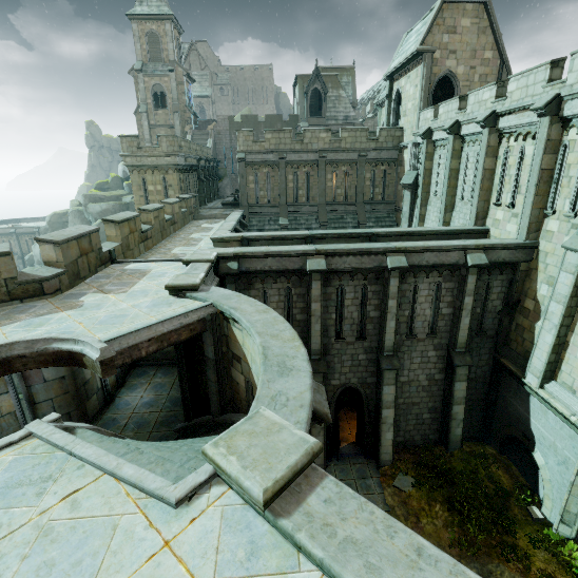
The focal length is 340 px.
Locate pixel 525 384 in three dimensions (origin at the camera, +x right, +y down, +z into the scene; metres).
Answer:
(9.53, 3.84, 13.65)

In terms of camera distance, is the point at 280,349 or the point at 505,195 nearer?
the point at 280,349

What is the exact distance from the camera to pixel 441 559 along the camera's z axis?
2.81m

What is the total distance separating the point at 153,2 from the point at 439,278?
50372mm

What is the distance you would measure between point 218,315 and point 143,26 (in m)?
50.2

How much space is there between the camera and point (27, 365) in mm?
6984

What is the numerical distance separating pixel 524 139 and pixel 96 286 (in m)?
17.4

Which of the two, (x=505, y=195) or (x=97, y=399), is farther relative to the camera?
(x=505, y=195)

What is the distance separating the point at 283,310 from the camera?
14.4 metres

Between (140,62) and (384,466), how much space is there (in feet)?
169

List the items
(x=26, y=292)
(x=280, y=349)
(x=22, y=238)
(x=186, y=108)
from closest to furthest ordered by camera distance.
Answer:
(x=280, y=349), (x=26, y=292), (x=186, y=108), (x=22, y=238)

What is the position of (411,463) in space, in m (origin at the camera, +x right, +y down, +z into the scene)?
(5.71, 8.10, 15.82)

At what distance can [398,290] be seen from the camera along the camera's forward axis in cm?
1385

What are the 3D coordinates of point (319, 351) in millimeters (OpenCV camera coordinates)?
(1301, 2703, 14623)

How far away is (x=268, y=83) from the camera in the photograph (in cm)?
7446

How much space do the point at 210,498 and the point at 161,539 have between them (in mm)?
543

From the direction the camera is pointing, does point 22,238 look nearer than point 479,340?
No

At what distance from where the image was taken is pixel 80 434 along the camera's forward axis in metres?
4.66

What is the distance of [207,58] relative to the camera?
7666 centimetres

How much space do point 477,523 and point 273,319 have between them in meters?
12.4

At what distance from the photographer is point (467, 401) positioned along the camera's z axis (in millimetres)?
16212

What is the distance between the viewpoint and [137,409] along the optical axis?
1162cm

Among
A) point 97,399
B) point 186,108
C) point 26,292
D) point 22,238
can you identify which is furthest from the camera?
point 22,238
